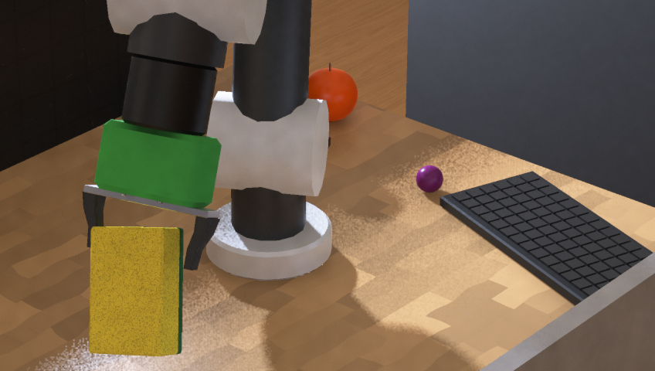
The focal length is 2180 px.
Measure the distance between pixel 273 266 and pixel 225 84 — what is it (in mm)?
509

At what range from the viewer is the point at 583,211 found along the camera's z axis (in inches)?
96.39

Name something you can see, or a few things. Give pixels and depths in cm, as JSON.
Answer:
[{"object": "ball", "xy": [429, 178], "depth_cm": 250.3}]

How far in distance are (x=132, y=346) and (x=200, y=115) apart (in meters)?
0.198

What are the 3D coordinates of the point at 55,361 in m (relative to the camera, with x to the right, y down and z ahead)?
(-0.273, 0.177, 2.192)

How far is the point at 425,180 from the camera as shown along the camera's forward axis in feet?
8.215

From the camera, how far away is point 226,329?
2.249 meters

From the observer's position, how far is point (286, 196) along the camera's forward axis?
232.7 cm

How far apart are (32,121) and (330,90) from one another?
0.377 m

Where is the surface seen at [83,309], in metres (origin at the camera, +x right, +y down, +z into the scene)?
(-0.256, 0.130, 2.283)

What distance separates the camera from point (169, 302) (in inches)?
70.64

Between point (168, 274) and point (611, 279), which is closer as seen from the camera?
point (168, 274)

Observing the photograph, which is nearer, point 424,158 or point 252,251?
point 252,251

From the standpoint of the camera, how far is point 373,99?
479.9cm

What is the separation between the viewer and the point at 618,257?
92.77 inches

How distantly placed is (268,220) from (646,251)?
1.354 feet

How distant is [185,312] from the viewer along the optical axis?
2.279 m

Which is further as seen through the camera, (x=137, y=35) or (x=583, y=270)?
(x=583, y=270)
